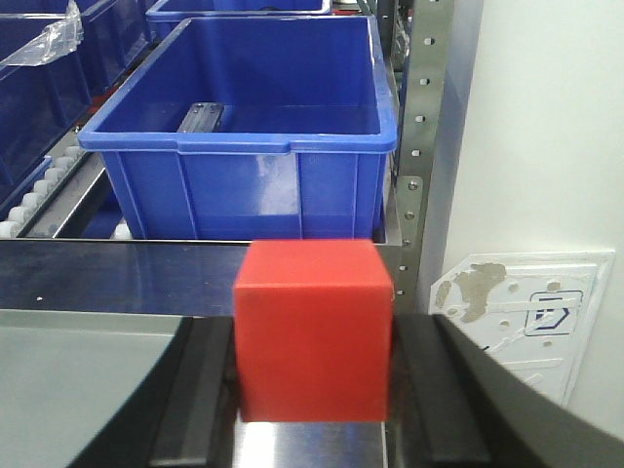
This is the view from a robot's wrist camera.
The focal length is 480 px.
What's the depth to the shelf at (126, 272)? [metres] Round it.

0.54 m

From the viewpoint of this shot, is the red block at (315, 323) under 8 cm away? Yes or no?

no

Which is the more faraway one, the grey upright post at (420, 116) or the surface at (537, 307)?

the surface at (537, 307)

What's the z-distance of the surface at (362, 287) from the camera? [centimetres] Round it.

10 cm

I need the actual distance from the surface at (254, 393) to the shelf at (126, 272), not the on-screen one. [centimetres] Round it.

48 cm

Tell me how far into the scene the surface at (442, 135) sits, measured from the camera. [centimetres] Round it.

85 cm

